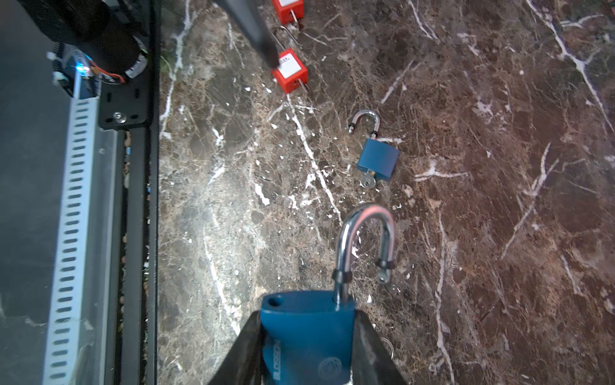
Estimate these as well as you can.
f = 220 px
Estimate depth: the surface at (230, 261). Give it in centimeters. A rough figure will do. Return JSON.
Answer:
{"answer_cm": 27}
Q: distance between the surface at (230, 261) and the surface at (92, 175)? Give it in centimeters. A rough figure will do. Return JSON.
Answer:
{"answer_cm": 22}
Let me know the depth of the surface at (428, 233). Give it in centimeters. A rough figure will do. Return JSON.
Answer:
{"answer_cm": 27}
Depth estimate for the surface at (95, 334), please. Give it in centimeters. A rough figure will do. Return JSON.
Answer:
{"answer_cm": 25}
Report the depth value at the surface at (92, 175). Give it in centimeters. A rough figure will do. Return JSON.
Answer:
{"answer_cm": 29}
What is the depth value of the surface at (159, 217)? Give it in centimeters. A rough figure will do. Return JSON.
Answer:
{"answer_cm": 28}
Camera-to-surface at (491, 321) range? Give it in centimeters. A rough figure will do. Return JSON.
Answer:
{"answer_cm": 25}
